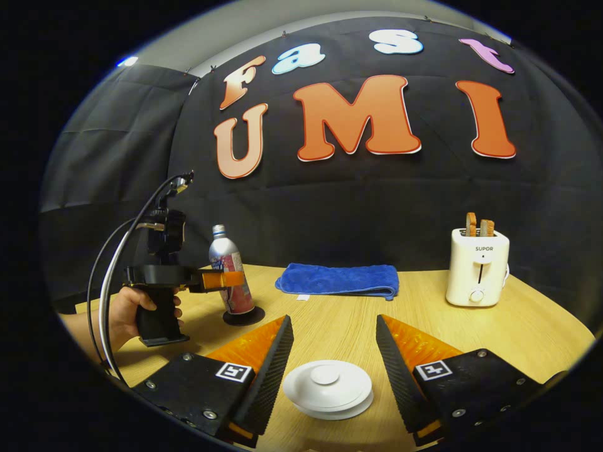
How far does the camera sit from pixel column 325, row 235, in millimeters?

Around 617 mm.

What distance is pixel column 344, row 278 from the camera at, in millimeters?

Around 516 mm.

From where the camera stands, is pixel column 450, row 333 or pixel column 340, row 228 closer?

Pixel column 450, row 333.

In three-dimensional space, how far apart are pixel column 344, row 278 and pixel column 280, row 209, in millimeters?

Around 329 mm.

